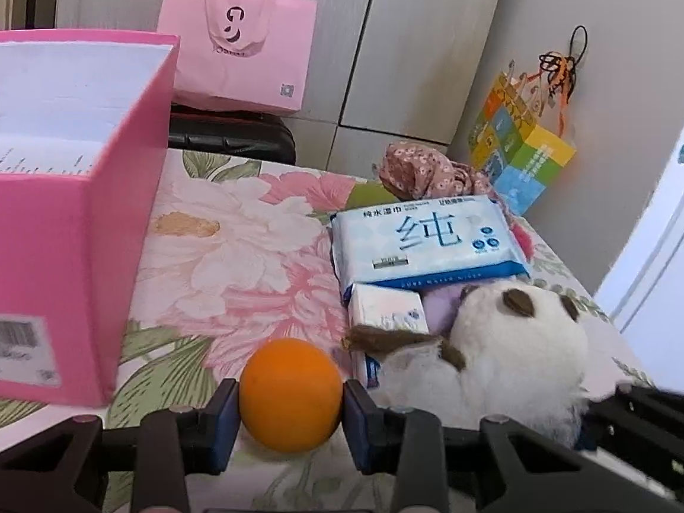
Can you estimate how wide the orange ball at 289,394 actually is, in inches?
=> Somewhere near 1.3 inches.
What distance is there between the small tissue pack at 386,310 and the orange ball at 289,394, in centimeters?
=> 12.3 centimeters or so.
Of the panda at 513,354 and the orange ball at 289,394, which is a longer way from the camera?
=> I'd go with the panda.
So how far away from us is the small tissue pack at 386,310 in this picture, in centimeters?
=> 23.9 centimeters or so.
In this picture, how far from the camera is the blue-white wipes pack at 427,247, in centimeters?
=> Approximately 26.4 centimeters.
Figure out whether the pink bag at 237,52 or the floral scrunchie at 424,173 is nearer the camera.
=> The floral scrunchie, by the look of it.
